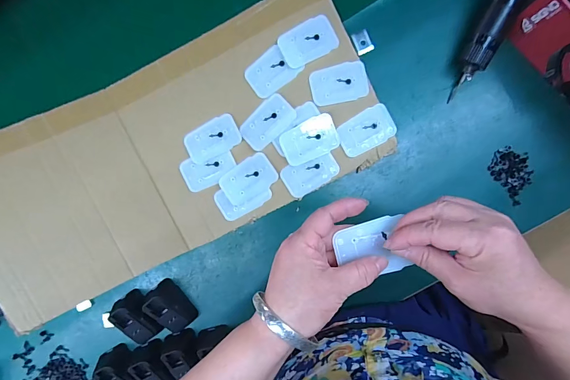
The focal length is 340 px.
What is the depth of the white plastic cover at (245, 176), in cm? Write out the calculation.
Endpoints: (226, 196), (271, 163)
Actual size ≈ 7.2 cm
Size in the image = sqrt((271 - 226)^2 + (196 - 163)^2) = 56 px
Depth = focal length * actual size / size in the image = 340 * 7.2 / 56 = 43.7 cm
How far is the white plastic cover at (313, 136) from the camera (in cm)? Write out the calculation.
Endpoints: (282, 151), (335, 129)
Actual size ≈ 7.4 cm
Size in the image = sqrt((335 - 282)^2 + (151 - 129)^2) = 57 px
Depth = focal length * actual size / size in the image = 340 * 7.4 / 57 = 44.1 cm
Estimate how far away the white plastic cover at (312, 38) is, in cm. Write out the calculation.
Endpoints: (282, 55), (333, 28)
Actual size ≈ 7.1 cm
Size in the image = sqrt((333 - 282)^2 + (55 - 28)^2) = 58 px
Depth = focal length * actual size / size in the image = 340 * 7.1 / 58 = 41.6 cm
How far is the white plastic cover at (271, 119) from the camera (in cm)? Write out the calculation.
Endpoints: (288, 102), (247, 143)
Actual size ≈ 7.3 cm
Size in the image = sqrt((288 - 247)^2 + (143 - 102)^2) = 58 px
Depth = focal length * actual size / size in the image = 340 * 7.3 / 58 = 42.8 cm
